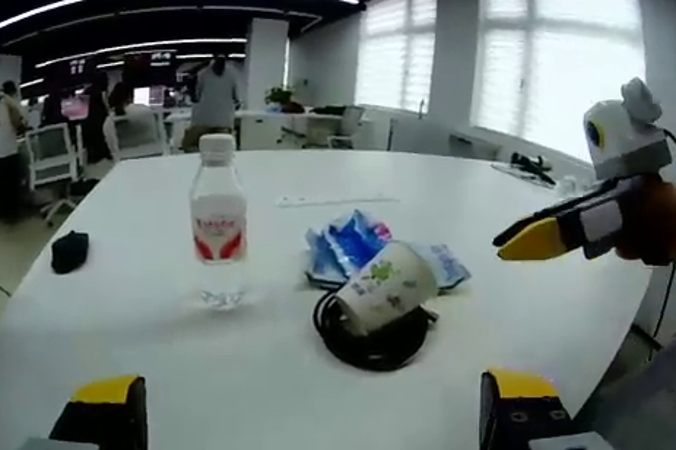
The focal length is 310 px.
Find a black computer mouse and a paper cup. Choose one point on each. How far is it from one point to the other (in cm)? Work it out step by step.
Black computer mouse: at (70, 250), depth: about 34.0 cm
Paper cup: at (394, 284), depth: about 26.4 cm
Offset across the image: about 41.7 cm
Depth offset = 34.0 - 26.4 = 7.6 cm
Distance = sqrt(offset across the image^2 + depth offset^2) = sqrt(41.7^2 + 7.6^2) = 42.4 cm
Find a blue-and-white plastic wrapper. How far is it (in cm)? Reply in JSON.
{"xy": [352, 240], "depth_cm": 42.2}
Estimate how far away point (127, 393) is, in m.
0.081
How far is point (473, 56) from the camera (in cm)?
238.3
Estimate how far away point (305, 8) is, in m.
4.467
